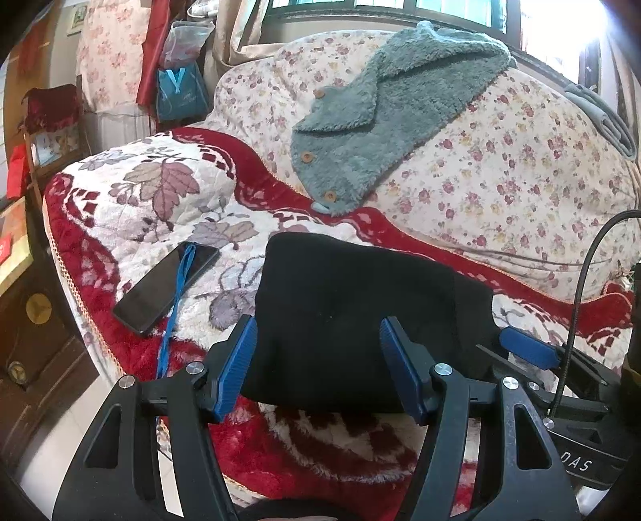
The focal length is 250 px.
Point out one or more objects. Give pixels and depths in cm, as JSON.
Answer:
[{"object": "red-and-white floral blanket", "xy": [160, 192], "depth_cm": 36.0}, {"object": "blue lanyard", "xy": [180, 283], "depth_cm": 25.7}]

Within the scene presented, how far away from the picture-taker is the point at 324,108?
510 mm

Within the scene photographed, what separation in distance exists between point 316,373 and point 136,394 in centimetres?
11.1

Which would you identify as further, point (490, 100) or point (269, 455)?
point (490, 100)

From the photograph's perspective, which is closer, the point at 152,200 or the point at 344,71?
the point at 152,200

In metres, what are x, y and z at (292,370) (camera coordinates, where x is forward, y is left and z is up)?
(0.145, 0.016, -0.068)

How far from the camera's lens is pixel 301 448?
0.151 metres

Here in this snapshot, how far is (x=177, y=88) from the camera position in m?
0.598

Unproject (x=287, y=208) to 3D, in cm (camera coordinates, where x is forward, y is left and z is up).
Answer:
(50.0, 6.1, 11.1)

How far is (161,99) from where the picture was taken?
666 millimetres

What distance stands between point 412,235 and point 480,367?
42.5 centimetres

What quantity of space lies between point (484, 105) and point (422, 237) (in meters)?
0.379

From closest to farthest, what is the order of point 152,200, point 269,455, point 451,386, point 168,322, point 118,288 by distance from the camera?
point 451,386
point 269,455
point 168,322
point 118,288
point 152,200

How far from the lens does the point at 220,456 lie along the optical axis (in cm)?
14.0

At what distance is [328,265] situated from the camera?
0.658ft

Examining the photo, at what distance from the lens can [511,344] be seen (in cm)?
13.9

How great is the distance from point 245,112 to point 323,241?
0.635m

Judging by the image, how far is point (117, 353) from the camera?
0.639ft
